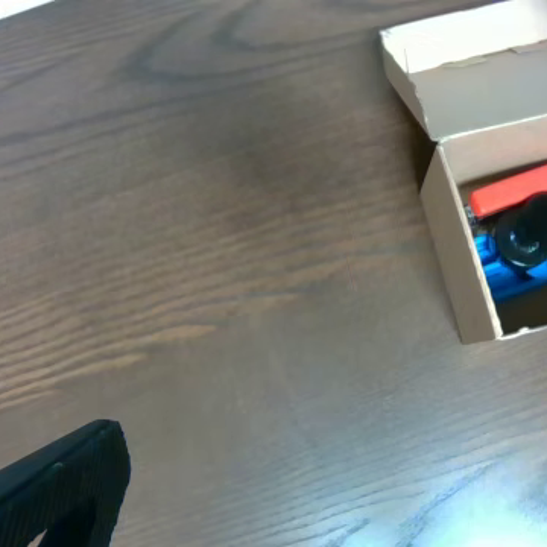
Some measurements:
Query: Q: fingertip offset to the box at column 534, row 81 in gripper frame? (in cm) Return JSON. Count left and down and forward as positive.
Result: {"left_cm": -14.1, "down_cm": -3.9, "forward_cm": 33.1}
